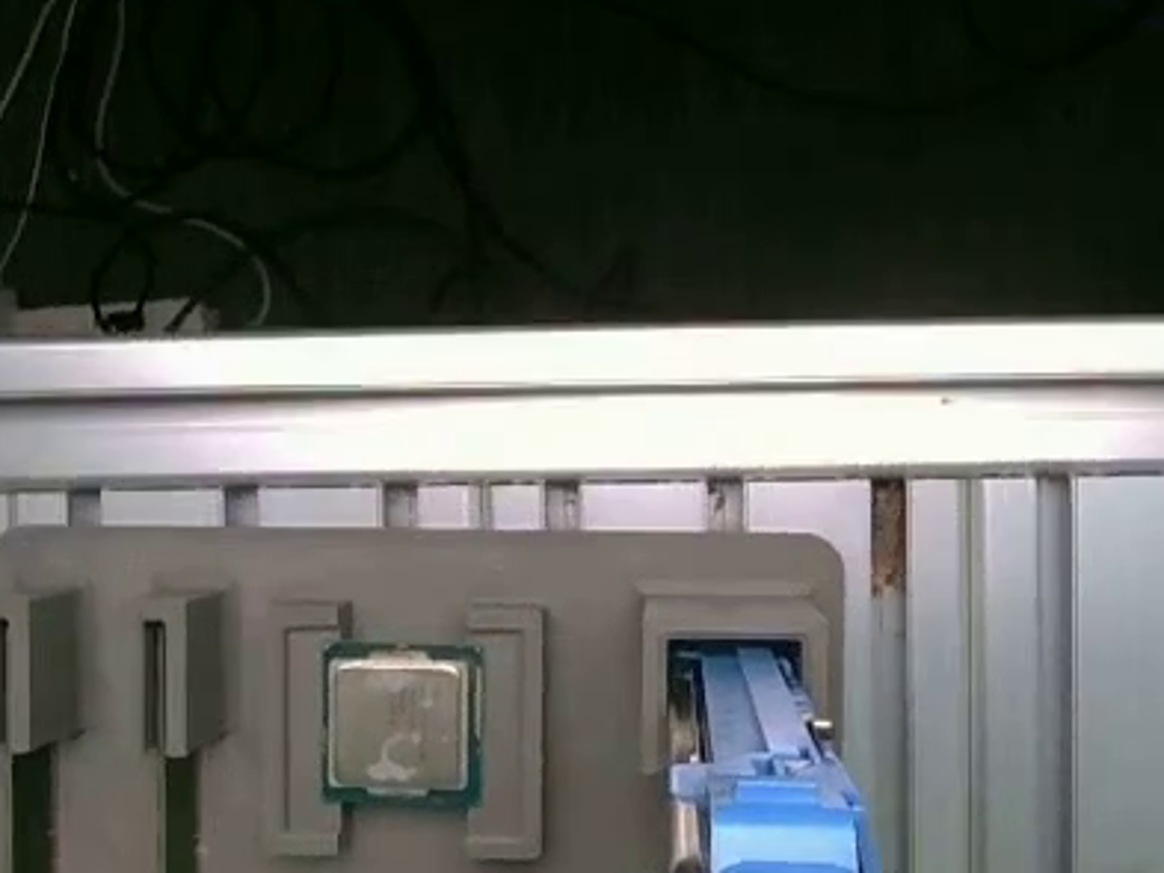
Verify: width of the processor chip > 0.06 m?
no
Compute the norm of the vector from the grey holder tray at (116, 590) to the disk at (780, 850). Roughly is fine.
0.20 m
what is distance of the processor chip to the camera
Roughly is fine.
0.27 m
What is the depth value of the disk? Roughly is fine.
0.14 m
